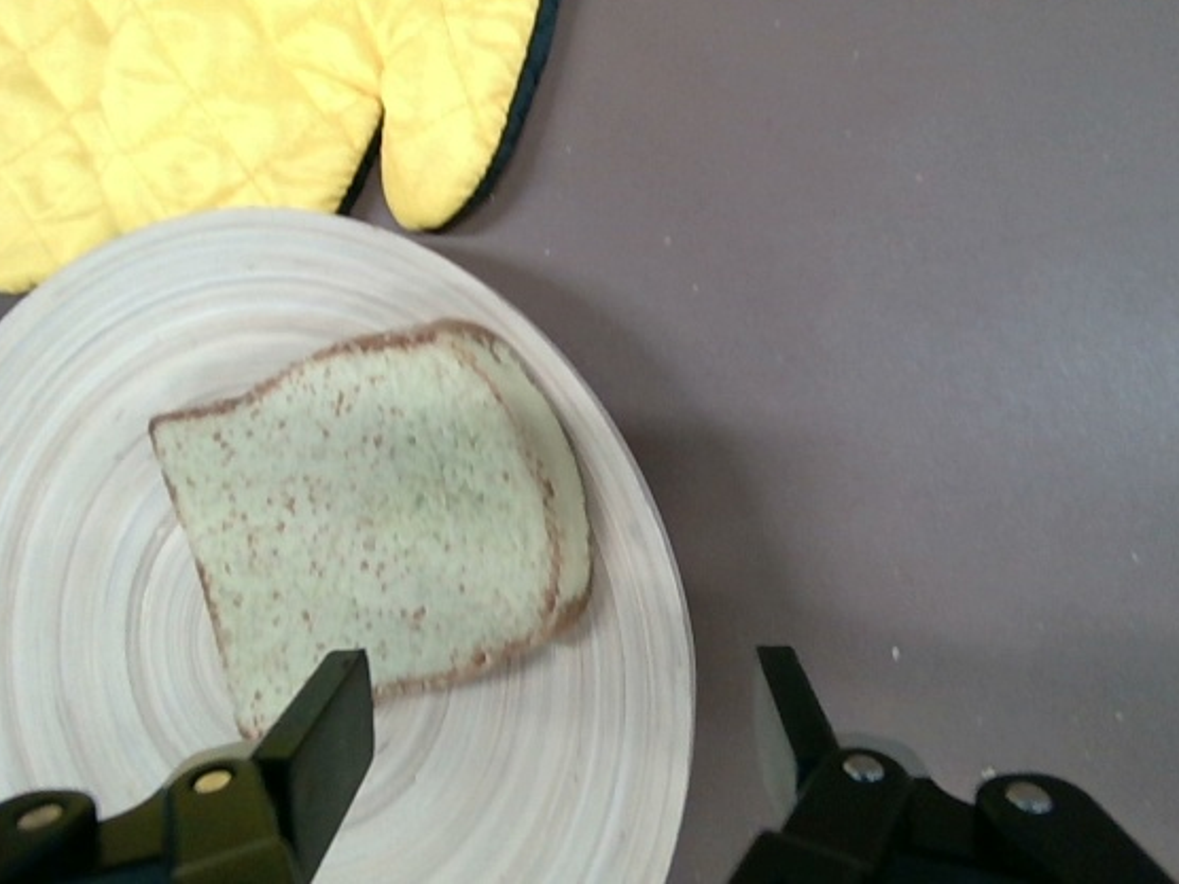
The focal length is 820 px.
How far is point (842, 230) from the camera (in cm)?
26.6
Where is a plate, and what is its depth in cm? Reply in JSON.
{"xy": [62, 503], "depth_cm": 29.9}
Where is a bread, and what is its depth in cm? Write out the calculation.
Position in the image: (355, 524)
Edge pixels: (332, 347), (435, 686)
Size in pixels = sqrt((435 - 332)^2 + (686 - 347)^2) = 354 px
Real size ≈ 11.3 cm
Depth = focal length * real size / size in pixels = 820 * 11.3 / 354 = 26.2 cm
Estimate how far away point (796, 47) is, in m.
0.27
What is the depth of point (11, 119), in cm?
32.9
